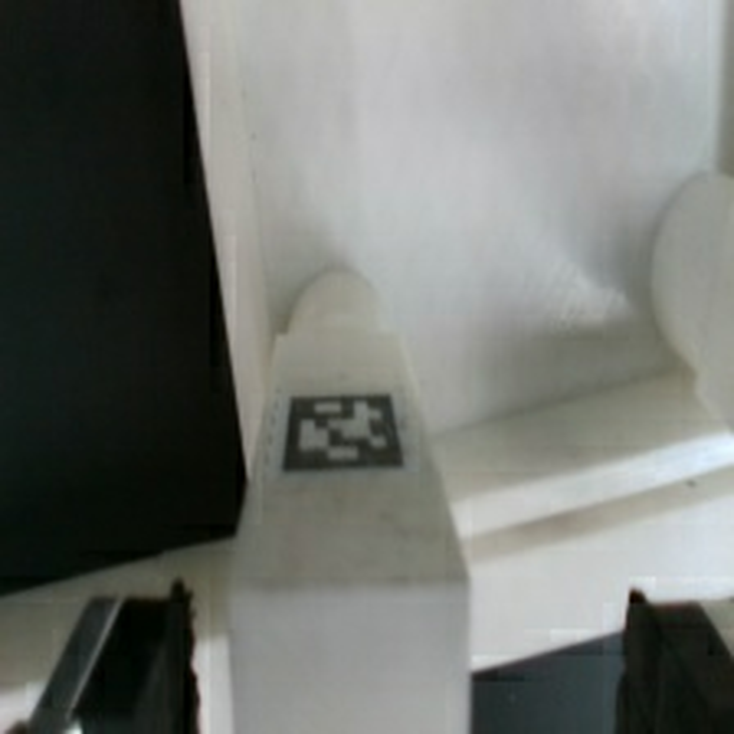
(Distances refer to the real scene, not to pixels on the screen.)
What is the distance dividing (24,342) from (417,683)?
5.56 inches

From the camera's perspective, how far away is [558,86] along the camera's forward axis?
0.150 metres

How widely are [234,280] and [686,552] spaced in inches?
5.33

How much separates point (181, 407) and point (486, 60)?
10.8cm

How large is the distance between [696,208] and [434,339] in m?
0.079

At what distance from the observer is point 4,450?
6.26 inches

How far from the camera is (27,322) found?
0.499 feet

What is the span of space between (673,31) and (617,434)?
0.067m

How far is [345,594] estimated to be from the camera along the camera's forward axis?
64 mm

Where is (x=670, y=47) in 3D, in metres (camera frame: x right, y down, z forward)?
(0.086, -0.051, 0.150)

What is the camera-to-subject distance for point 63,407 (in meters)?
0.158

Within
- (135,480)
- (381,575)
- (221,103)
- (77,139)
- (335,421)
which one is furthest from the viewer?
(135,480)

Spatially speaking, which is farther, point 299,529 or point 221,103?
point 221,103

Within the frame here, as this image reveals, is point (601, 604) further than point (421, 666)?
Yes

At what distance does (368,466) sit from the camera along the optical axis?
84 mm

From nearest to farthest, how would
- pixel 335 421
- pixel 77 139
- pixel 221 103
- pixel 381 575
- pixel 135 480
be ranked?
pixel 381 575, pixel 335 421, pixel 221 103, pixel 77 139, pixel 135 480

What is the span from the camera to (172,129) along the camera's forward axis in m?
0.145

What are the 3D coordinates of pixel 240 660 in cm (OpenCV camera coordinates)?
(-1.6, 2.1, 6.4)

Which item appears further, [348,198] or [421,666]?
[348,198]

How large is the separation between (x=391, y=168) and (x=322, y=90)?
0.076ft

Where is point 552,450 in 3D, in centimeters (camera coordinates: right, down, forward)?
(5.3, 1.5, 15.4)

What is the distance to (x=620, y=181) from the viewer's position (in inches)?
6.17

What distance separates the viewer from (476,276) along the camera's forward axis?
0.521ft
